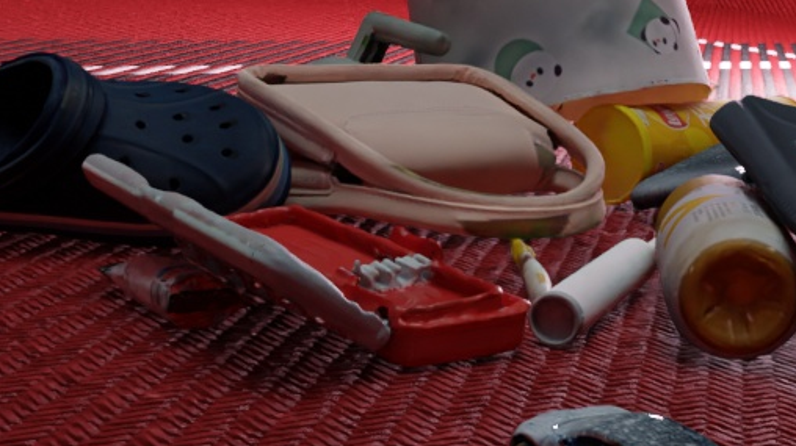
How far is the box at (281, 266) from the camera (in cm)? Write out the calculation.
Opposite edges: (89, 156), (492, 356)
True size: about 21.3 cm
Size in pixels = sqrt((492 - 89)^2 + (356 - 156)^2) = 450 px
Focal length: about 1440 px
Depth = focal length * true size / size in pixels = 1440 * 21.3 / 450 = 68.2 cm
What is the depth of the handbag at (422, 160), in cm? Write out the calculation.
Opposite edges: (238, 77), (603, 218)
True size: about 23.5 cm
Size in pixels = sqrt((603 - 238)^2 + (218 - 77)^2) = 391 px
Depth = focal length * true size / size in pixels = 1440 * 23.5 / 391 = 86.5 cm
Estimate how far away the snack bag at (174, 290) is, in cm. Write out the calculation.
Opposite edges: (102, 270), (246, 302)
True size: about 6.9 cm
Size in pixels = sqrt((246 - 102)^2 + (302 - 270)^2) = 148 px
Depth = focal length * true size / size in pixels = 1440 * 6.9 / 148 = 67.1 cm
